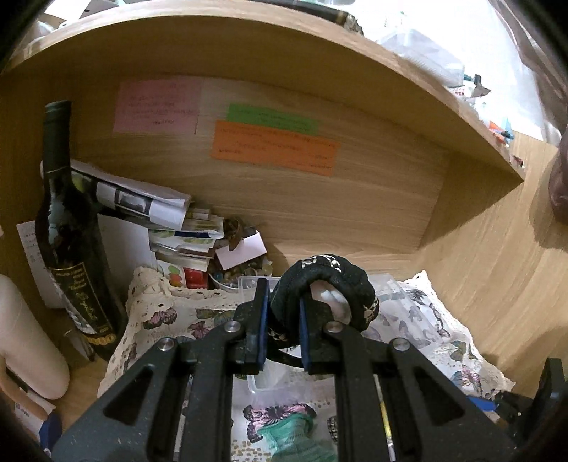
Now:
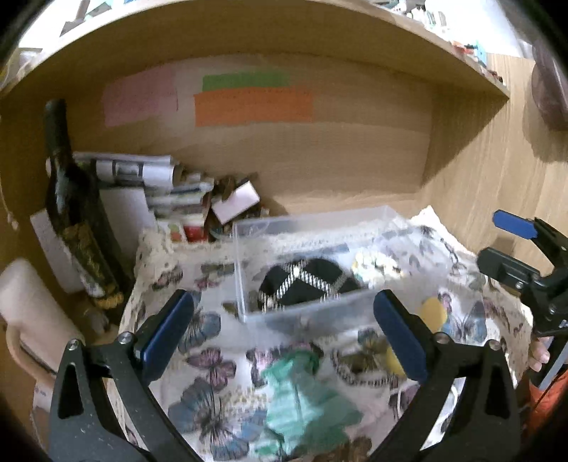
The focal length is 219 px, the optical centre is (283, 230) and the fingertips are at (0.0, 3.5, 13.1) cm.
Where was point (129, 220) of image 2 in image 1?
[127, 253]
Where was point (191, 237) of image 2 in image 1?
[190, 280]
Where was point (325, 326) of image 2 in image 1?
[319, 391]
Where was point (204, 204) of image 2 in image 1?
[211, 252]
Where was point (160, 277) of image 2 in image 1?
[152, 316]
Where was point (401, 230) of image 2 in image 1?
[394, 293]
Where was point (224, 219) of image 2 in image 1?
[226, 265]
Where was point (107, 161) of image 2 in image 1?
[110, 186]
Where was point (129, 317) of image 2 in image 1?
[120, 357]
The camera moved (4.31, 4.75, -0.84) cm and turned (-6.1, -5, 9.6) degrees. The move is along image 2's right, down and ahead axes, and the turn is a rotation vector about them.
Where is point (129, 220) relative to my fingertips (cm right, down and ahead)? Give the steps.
Match in image 1: (127, 253)
Lens distortion: too large to triangulate
Depth by eye ≈ 24.4 cm
Right of the camera ≈ -21.0 cm
Down from the camera ≈ -1.3 cm
Offset = (right, down, depth) - fingertips = (-21.0, -1.3, 24.4) - (0.0, 3.5, 13.1) = (-21.0, -4.8, 11.3) cm
Between the fingers? no
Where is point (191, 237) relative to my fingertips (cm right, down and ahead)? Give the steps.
Match in image 1: (190, 280)
Lens distortion: small
Corrected for the turn = (190, 280) rotated by (6.1, 5, -9.6) degrees = (221, 267)
Parallax in x = 221 - 191 = 30 px
Pixels from centre = 221 - 283 = -62 px
Depth = (focal length * move right - pixels from centre * move ahead) / parallax = (219 * 4.31 - (-62) * (-0.84)) / 30 = (943.89 - 52.08) / 30 = 891.81 / 30 = 29.7 cm
Right of the camera ≈ -13.4 cm
Down from the camera ≈ 1.0 cm
Offset = (right, down, depth) - fingertips = (-13.4, 1.0, 29.7) - (0.0, 3.5, 13.1) = (-13.4, -2.5, 16.6) cm
Between the fingers? no
